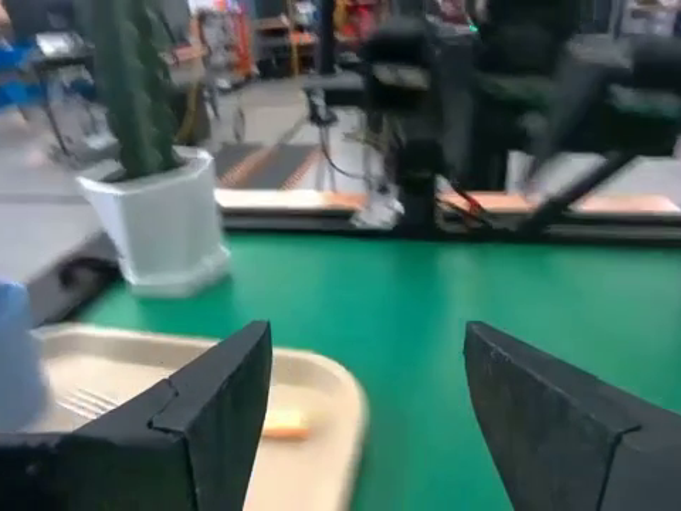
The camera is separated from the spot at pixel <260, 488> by 305 millimeters.
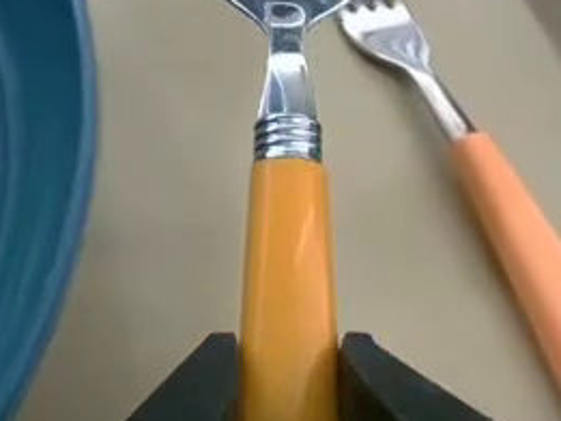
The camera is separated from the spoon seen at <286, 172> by 114 millimeters.
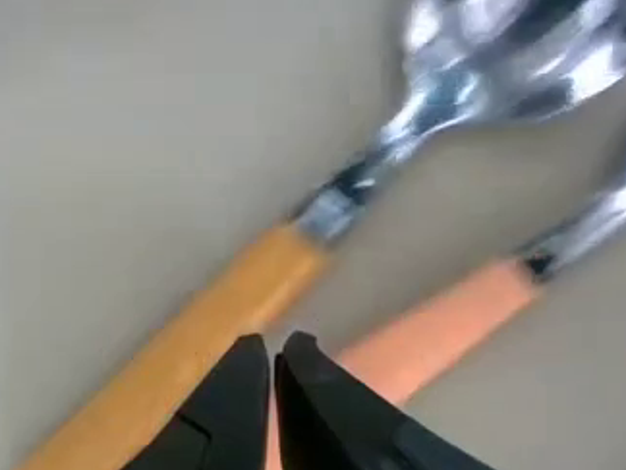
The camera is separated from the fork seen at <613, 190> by 141 millimeters.
